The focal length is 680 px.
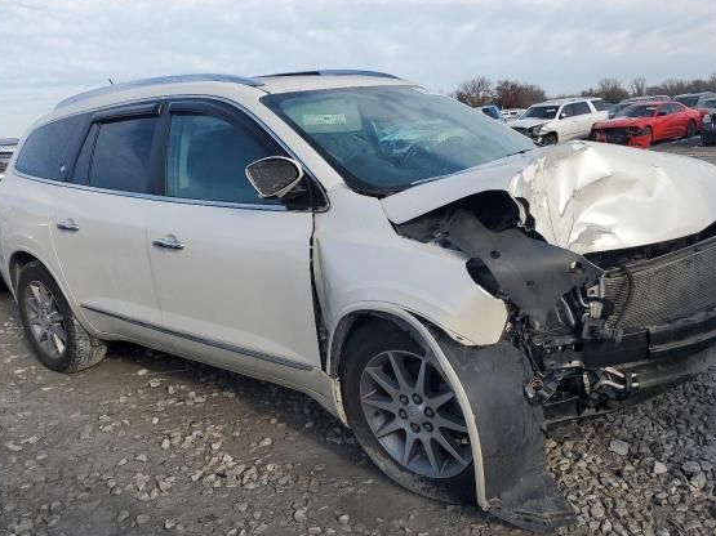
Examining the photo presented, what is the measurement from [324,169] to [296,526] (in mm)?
1556

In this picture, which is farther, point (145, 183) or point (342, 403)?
point (145, 183)

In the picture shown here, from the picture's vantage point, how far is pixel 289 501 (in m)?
2.98

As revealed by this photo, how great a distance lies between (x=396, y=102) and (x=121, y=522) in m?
2.54

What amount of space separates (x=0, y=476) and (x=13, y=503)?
0.34 meters

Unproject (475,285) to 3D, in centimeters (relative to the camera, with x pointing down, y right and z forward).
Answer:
(6, 43, 248)

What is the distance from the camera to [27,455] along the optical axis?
3.69 meters

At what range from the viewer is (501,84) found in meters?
57.7

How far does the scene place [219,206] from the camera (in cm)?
341

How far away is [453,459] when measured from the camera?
2779 mm

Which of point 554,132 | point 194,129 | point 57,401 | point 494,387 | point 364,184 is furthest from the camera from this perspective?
point 554,132

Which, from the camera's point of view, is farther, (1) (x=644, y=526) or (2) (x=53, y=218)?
(2) (x=53, y=218)

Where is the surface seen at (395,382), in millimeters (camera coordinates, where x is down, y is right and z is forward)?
(487, 160, 2869)

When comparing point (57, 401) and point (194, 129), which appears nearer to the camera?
point (194, 129)

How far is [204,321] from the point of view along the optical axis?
3543 mm

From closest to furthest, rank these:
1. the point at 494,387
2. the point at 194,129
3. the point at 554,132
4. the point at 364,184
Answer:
1. the point at 494,387
2. the point at 364,184
3. the point at 194,129
4. the point at 554,132

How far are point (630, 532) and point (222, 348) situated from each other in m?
2.08

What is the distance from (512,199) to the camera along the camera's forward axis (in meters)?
2.50

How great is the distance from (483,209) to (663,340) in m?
0.91

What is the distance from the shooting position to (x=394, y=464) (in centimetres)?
295

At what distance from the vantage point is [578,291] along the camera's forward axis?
262 cm

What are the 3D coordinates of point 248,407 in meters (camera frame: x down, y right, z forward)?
(0.82, -0.64, 3.97)

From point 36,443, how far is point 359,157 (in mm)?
2424
